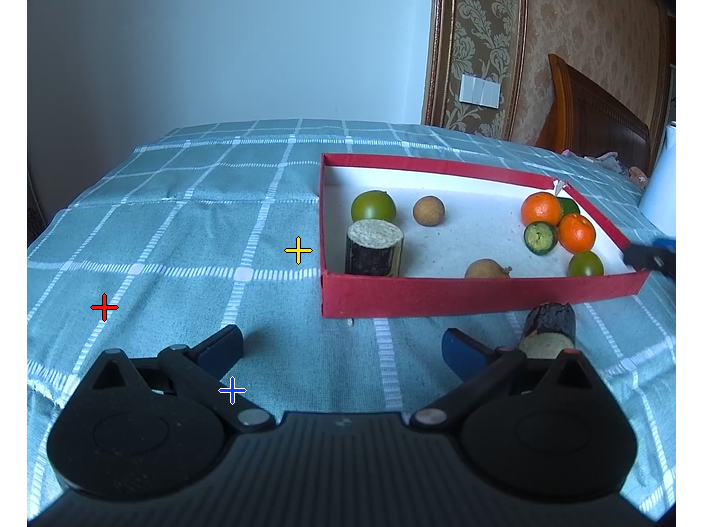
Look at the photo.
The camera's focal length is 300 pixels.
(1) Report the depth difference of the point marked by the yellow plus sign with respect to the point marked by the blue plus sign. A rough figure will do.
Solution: ~150 millimetres
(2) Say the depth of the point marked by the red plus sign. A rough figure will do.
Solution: ~156 millimetres
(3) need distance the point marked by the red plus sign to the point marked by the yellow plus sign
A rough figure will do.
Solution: ~149 millimetres
